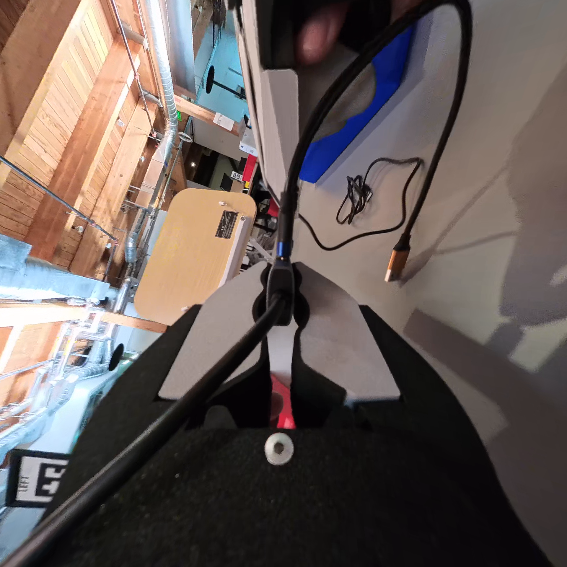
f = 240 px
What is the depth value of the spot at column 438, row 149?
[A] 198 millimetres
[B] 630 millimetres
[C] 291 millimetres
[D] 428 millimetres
[A]
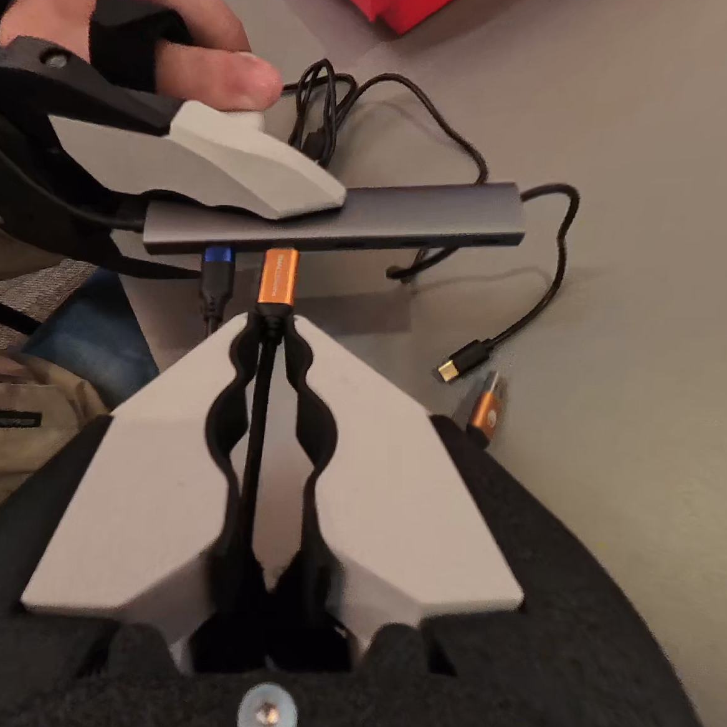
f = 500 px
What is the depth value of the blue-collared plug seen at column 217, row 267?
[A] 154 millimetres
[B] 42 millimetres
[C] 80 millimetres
[A]
